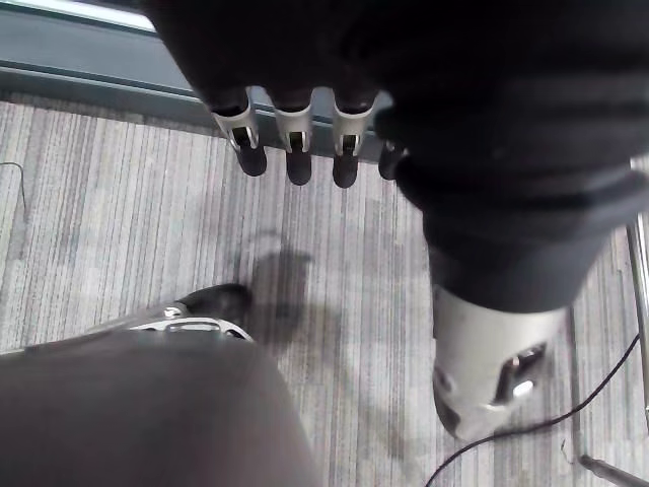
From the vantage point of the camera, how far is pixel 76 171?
52.4 cm

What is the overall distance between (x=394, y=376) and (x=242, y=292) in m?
0.343

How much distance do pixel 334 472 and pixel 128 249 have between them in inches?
21.70

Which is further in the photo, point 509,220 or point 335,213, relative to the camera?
point 335,213

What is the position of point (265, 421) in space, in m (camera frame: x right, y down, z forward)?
(-0.039, 0.096, 0.175)

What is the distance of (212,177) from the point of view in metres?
0.572

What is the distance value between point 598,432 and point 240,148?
1000mm

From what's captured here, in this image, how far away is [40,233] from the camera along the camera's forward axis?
505 mm

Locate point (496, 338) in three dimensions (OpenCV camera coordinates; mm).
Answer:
(45, 24, 85)

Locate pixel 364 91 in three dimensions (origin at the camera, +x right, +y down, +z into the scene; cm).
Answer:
(0.9, -4.7, 8.9)

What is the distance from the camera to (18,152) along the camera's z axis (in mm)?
506

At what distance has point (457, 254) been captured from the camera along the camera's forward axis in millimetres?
77

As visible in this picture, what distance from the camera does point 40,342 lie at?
493 millimetres

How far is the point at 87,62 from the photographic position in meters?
0.424

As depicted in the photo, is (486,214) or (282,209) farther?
(282,209)

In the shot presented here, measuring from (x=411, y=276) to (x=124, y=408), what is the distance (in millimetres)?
563

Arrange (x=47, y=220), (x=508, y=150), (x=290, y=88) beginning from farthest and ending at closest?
(x=47, y=220) → (x=290, y=88) → (x=508, y=150)

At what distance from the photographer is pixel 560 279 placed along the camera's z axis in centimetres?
7.0

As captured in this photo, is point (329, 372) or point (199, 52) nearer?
point (199, 52)

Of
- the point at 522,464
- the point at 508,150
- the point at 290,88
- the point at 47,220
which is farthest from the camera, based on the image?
the point at 522,464

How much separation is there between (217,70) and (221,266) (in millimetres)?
515

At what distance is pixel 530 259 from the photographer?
68mm

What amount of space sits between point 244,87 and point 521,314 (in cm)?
10.2
